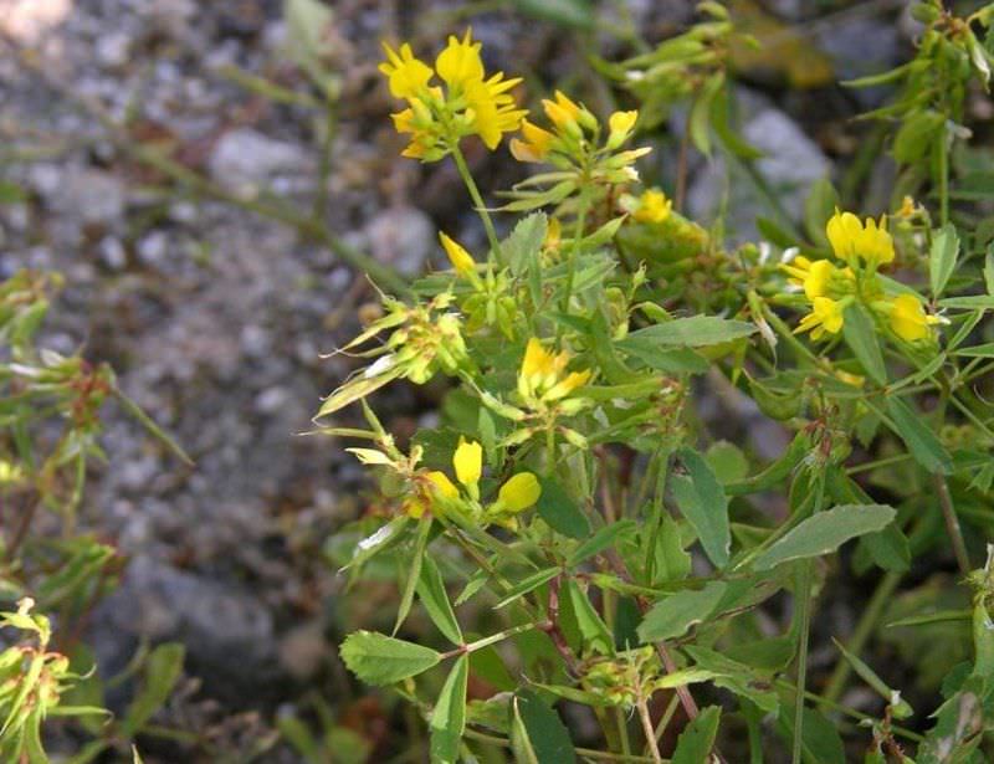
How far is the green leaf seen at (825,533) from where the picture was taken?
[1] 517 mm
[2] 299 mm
[2] 299 mm
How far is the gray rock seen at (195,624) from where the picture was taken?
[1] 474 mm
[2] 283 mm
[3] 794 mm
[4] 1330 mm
[1] 474 mm
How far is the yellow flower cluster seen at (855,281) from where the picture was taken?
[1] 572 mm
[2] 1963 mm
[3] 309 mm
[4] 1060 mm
[3] 309 mm
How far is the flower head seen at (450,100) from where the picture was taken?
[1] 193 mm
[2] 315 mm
[2] 315 mm
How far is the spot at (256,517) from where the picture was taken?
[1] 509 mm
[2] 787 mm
[1] 509 mm
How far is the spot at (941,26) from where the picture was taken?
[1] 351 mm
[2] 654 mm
[1] 351 mm
